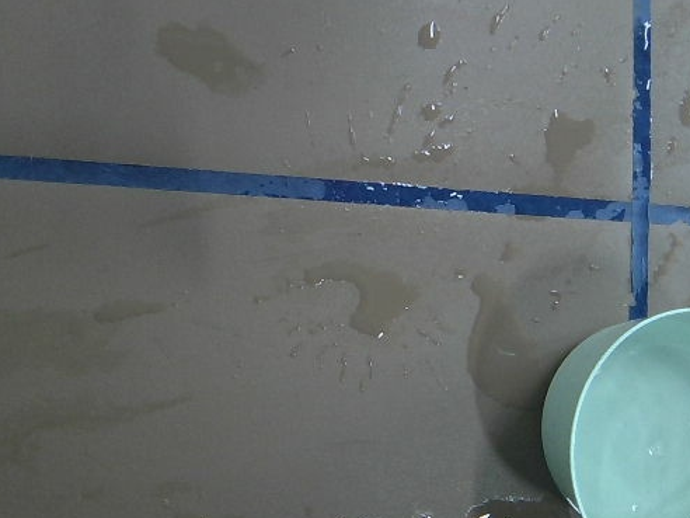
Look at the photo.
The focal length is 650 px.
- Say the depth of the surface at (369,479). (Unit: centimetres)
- Looks like 30.0 centimetres.
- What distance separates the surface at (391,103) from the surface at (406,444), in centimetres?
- Looks like 15.8 centimetres.
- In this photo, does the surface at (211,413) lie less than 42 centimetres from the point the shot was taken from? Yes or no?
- Yes
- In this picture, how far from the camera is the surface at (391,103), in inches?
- 11.9 inches or so.
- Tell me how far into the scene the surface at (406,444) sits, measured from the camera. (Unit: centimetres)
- It's about 30.4 centimetres away.
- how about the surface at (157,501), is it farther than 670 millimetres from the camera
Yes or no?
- No
